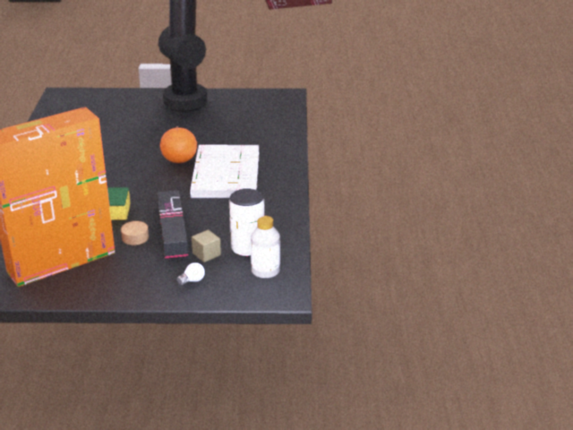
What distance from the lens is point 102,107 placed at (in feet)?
7.81

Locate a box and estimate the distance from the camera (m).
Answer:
(53, 195), 1.676 m

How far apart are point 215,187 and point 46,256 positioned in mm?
423

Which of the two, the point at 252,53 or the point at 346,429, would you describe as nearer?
the point at 346,429

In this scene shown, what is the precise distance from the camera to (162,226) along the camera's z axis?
6.014 ft

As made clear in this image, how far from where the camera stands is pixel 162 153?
2.11 metres

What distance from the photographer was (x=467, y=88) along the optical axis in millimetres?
3958

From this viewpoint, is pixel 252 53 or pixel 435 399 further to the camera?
pixel 252 53

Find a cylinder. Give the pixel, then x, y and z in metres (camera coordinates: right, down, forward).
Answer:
(134, 233), at (-0.303, 0.037, 1.836)

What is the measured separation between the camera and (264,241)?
170.5cm

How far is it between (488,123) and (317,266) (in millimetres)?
1218

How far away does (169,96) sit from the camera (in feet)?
7.72

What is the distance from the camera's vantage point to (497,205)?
10.307 feet

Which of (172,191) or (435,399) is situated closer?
(172,191)

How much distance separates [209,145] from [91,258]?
48.7 centimetres

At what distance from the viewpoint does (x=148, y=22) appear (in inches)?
182.11

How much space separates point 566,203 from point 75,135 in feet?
6.62

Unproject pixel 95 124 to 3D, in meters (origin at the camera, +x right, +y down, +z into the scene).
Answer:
(-0.346, -0.164, 1.660)

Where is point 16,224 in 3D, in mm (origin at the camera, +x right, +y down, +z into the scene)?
(-488, 17, 1659)
